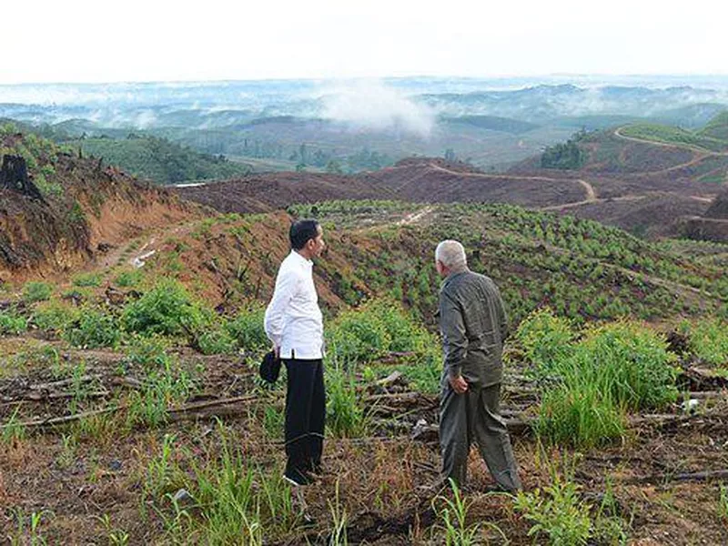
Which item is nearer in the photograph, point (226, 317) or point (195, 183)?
point (226, 317)

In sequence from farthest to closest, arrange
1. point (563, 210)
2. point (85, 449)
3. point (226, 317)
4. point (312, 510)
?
point (563, 210) → point (226, 317) → point (85, 449) → point (312, 510)

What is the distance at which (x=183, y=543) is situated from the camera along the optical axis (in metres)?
3.65

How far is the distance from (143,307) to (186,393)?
3579 millimetres

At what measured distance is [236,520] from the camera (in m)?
3.80

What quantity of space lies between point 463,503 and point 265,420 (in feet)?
5.92

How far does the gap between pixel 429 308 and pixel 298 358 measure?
17334 millimetres

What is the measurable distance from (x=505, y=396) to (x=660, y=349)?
1.24m

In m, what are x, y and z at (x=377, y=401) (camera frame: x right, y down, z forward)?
(0.10, 0.98, 5.63)

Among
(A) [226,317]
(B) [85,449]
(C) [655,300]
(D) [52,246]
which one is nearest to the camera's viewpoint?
(B) [85,449]

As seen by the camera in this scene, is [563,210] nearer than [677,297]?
No

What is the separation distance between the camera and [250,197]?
139ft

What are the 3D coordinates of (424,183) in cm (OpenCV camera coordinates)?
(531, -787, 6469)

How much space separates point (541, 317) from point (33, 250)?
10.8 meters

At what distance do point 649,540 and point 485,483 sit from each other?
3.38 feet

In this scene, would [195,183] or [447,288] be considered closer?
[447,288]

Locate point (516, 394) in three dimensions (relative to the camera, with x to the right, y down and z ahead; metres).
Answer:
(1.22, 0.97, 5.90)

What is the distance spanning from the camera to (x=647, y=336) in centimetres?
621

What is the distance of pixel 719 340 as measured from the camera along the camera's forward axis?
11500 millimetres

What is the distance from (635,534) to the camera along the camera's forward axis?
145 inches

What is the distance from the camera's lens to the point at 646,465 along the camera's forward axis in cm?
467

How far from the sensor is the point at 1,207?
1568 cm

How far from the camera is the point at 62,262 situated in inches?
641
